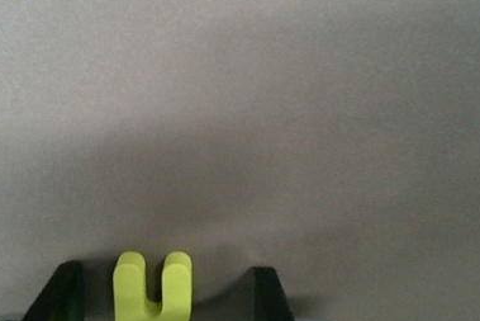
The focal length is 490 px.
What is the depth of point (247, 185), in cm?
14.5
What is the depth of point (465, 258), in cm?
14.8
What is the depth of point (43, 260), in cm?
15.1
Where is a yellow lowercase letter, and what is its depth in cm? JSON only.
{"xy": [153, 307], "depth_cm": 14.9}
